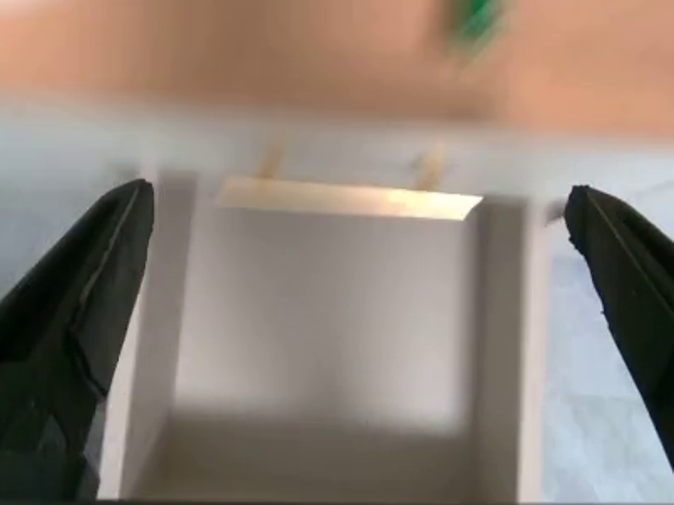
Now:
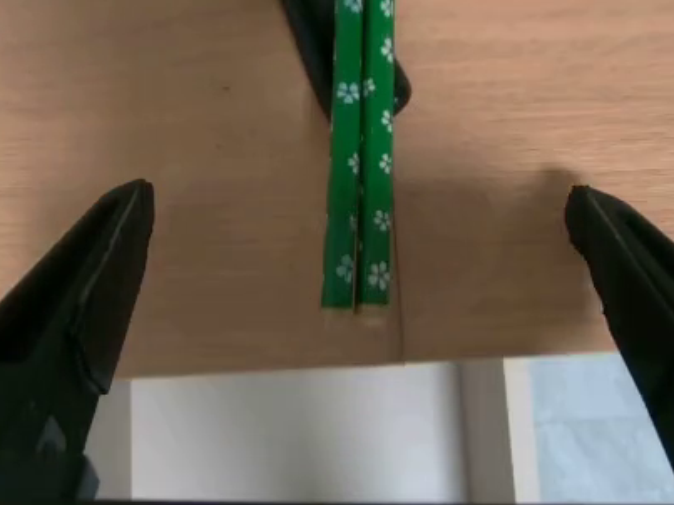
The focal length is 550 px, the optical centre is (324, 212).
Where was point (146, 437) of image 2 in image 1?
[193, 331]
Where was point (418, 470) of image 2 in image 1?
[430, 390]
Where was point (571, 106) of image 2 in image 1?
out of view
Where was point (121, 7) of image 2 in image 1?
out of view
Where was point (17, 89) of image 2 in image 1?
out of view
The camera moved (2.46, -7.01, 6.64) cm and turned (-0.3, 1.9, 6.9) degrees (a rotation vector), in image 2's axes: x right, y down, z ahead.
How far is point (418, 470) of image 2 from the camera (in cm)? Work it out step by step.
Same point in image 1: (430, 390)
Lens distortion: small
Corrected for the turn = (430, 390) rotated by (0.3, -1.9, -6.9) degrees = (431, 373)
Parallax in y = 373 - 470 = -97 px
Pixels from centre = 373 - 212 = 161 px
Depth = (focal length * move down - pixels from centre * move ahead) / parallax = (550 * (-7.01) - 161 * 6.64) / (-97) = (-3855.5 - 1069.04) / (-97) = -4924.54 / (-97) = 50.8 cm
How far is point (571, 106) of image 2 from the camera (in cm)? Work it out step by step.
Same point in image 1: out of view, so can't triangulate
Depth: about 14.9 cm
